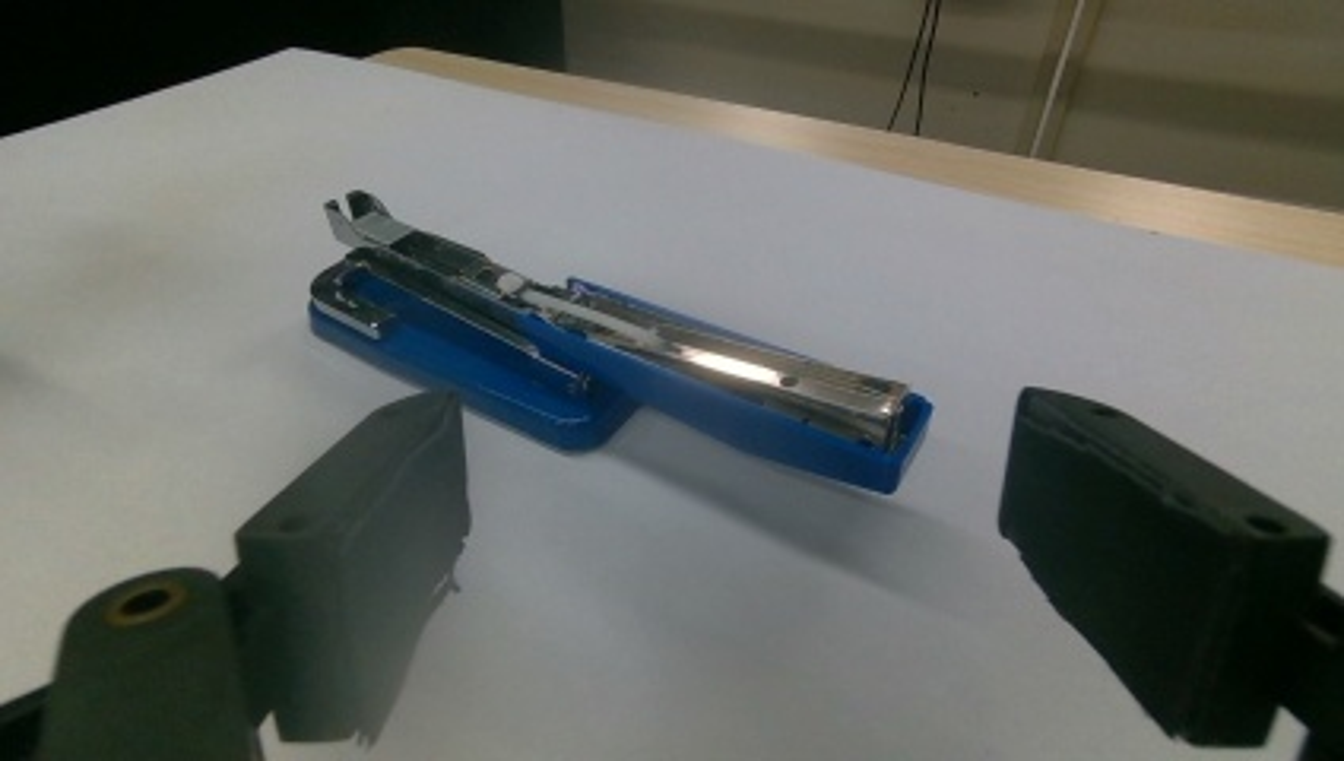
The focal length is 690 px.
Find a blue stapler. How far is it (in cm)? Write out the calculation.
Position in the image: (553, 356)
Endpoints: (579, 449), (632, 299)
Size in the image = √((632 − 579)² + (449 − 299)²) = 159 px
Actual size ≈ 4.6 cm
Depth = focal length × actual size ÷ size in the image = 690 × 4.6 ÷ 159 = 20.0 cm
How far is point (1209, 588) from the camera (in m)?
0.066
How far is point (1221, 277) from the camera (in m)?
0.254
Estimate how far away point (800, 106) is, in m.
1.393
